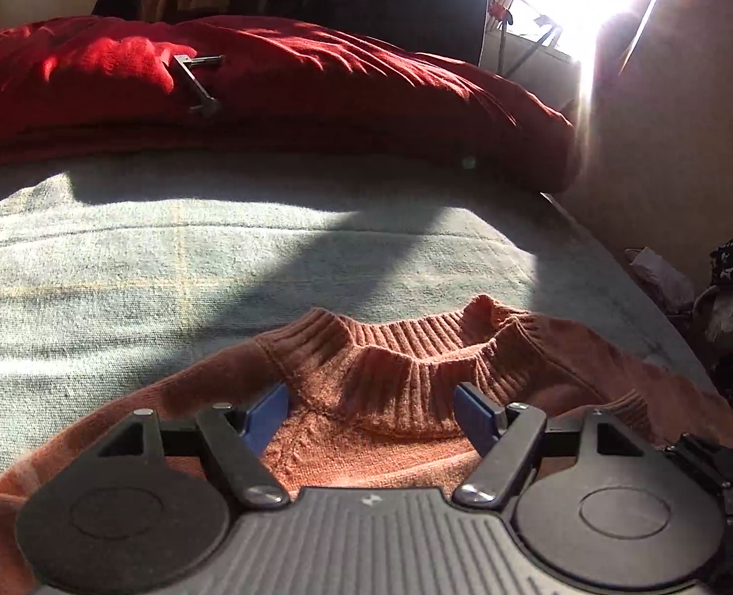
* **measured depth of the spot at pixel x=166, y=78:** 30 cm
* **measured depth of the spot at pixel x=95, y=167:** 26 cm
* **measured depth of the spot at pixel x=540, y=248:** 44 cm
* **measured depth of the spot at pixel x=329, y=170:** 38 cm
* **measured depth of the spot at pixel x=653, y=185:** 120 cm
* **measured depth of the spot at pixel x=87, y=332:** 15 cm
